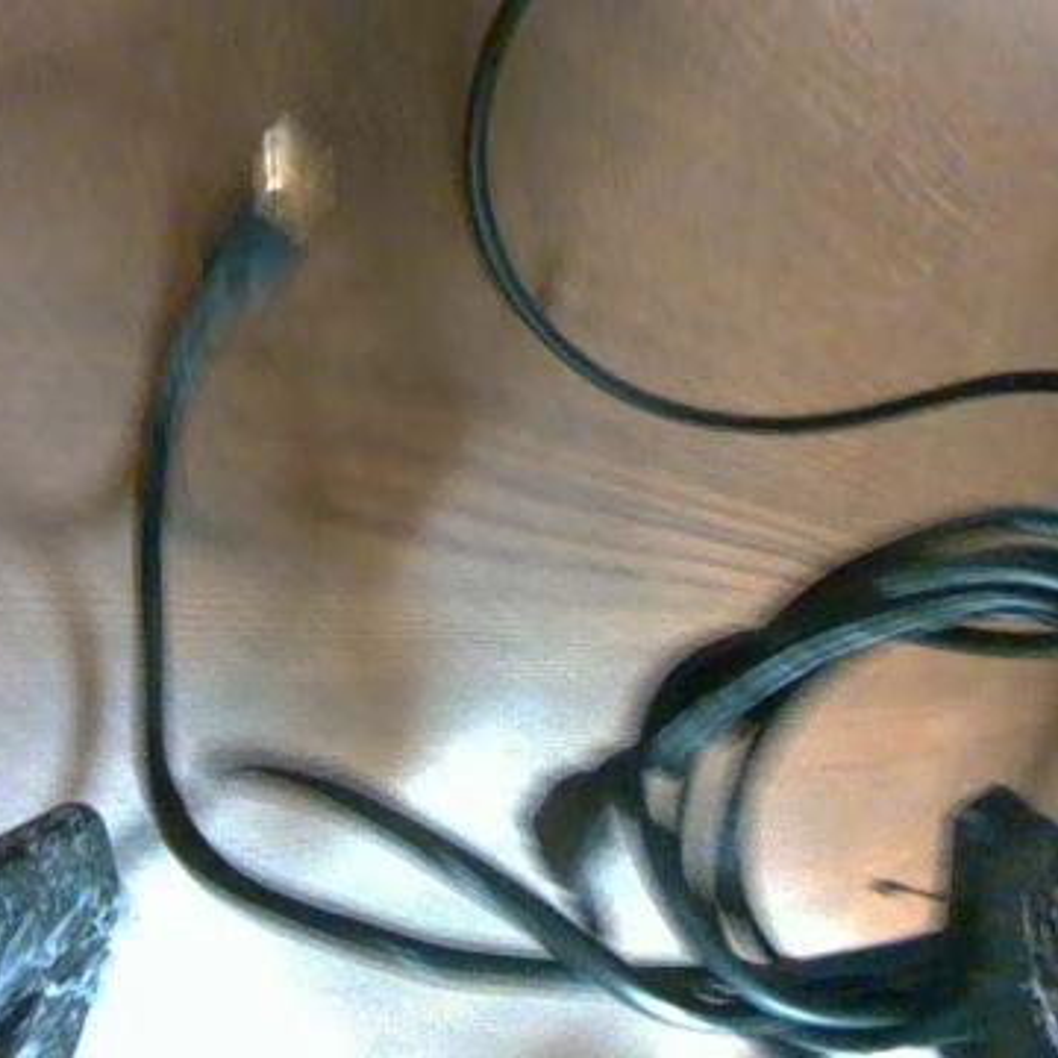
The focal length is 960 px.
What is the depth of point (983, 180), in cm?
43.3
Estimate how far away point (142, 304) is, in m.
0.196
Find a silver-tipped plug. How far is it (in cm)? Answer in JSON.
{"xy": [292, 180], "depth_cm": 21.0}
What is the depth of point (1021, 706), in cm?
74.5
